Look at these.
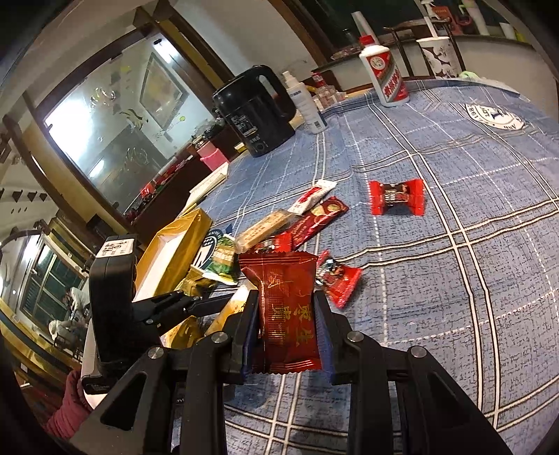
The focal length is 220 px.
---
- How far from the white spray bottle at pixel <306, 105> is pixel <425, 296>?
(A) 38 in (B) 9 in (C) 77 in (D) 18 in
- D
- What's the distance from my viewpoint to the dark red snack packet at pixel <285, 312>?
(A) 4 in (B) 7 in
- A
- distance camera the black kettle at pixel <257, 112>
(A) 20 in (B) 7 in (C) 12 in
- A
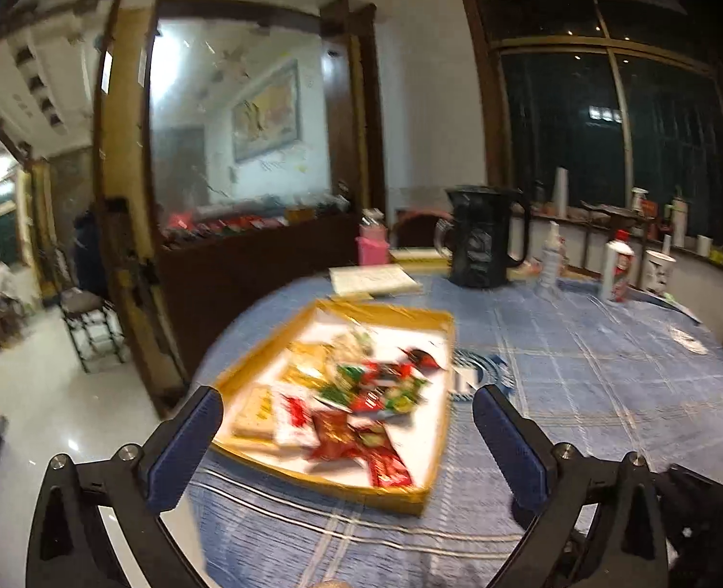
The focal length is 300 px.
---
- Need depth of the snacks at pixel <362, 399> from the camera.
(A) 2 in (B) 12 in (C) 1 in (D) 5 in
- B
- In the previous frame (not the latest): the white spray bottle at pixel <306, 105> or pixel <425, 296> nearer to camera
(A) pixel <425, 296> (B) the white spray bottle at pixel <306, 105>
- A
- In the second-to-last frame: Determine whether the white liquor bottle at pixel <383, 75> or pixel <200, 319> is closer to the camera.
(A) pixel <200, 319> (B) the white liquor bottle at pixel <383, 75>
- A
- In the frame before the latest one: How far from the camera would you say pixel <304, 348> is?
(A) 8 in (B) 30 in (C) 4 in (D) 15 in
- C
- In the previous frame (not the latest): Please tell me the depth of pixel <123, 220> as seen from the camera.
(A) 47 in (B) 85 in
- A
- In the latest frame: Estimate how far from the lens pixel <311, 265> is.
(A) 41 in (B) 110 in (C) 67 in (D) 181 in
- C
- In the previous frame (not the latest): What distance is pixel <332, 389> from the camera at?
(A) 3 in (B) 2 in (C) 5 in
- C
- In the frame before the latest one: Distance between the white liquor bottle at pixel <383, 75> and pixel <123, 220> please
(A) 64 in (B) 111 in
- A
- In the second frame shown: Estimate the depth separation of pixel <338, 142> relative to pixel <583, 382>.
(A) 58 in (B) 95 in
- A
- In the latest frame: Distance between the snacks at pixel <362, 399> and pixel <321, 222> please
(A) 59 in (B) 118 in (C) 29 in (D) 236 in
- A
